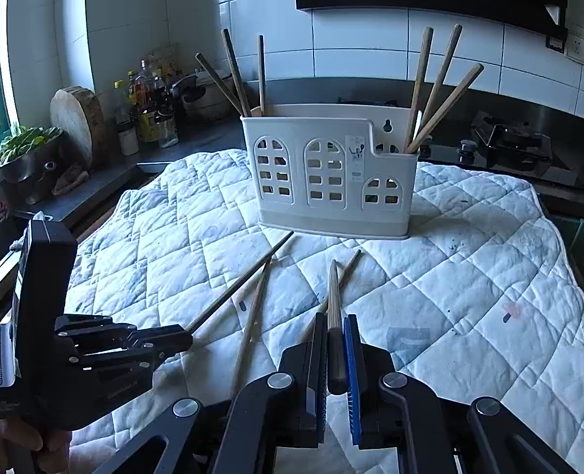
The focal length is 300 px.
[request] Estimate the distance between the camera and the holder located at (332, 179). Measure in inches. Leave out the unit.
[reply] 12.6
[request] Camera distance of point (163, 154)? Measure in inches. Leave out the unit.
[reply] 31.8
[request] Of the two, the gas hob located at (509, 144) and point (280, 85), which one is farther back?
[reply] point (280, 85)
[request] I'd like the distance from the camera to point (424, 416). Measure in inches. Leave out the unit.
[reply] 2.4
[request] What's the extra depth of point (208, 136) beyond point (477, 237)? Measure in inches. Leave out the unit.
[reply] 21.6
[request] From where this photo was taken, how far away is point (566, 342)? Measure in inches. Leave out the unit.
[reply] 7.2
